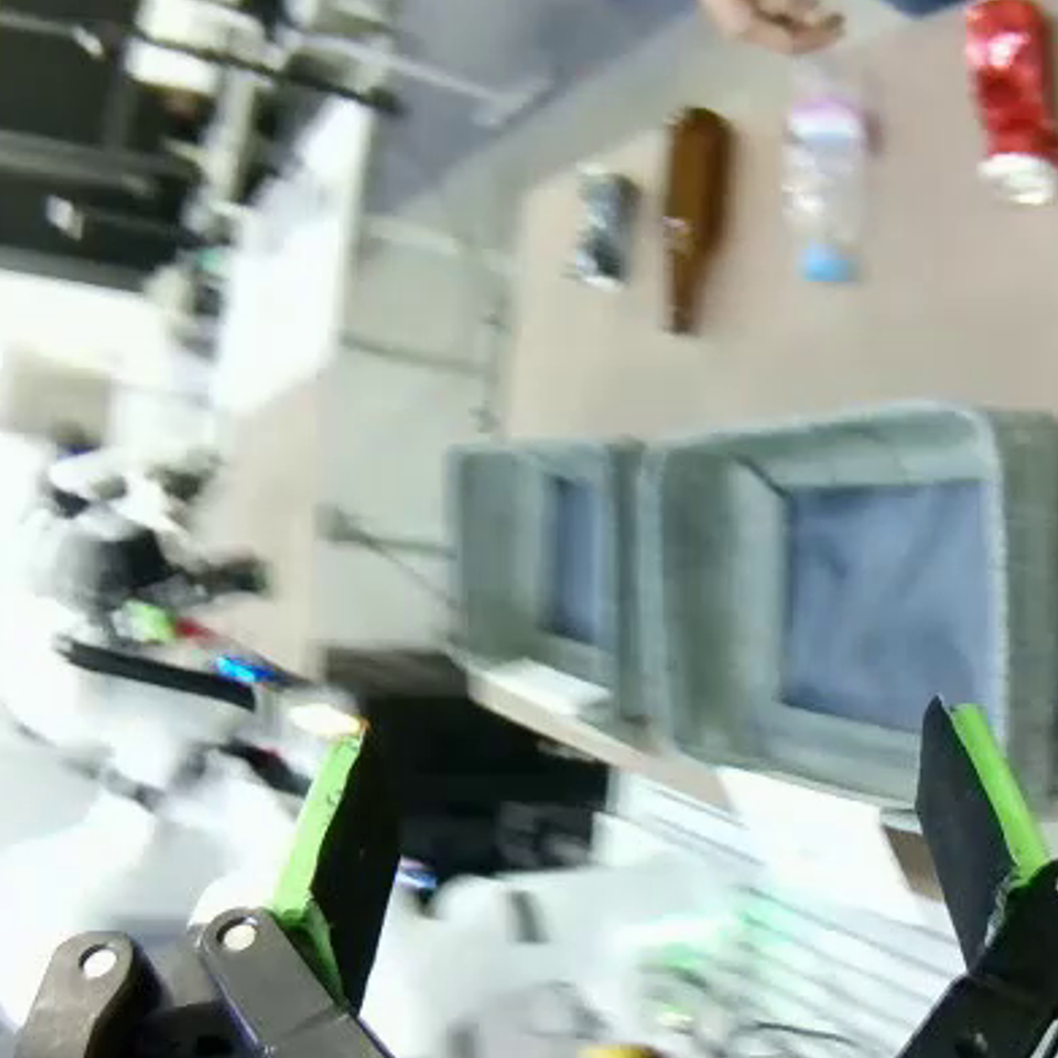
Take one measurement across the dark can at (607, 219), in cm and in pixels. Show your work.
Physical size: about 11.1 cm
Endpoints: (603, 288), (611, 174)
Apparent size = sqrt((611 - 603)^2 + (288 - 174)^2) = 114 px
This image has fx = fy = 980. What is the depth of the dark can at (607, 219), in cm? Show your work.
Distance from the camera = focal length * physical size / apparent size = 980 * 11.1 / 114 = 95.4 cm
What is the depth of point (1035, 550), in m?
0.460
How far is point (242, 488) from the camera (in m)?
2.270
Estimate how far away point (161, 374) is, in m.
5.026
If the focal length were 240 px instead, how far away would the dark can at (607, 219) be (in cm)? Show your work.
Distance from the camera = focal length * physical size / apparent size = 240 * 11.1 / 114 = 23.4 cm
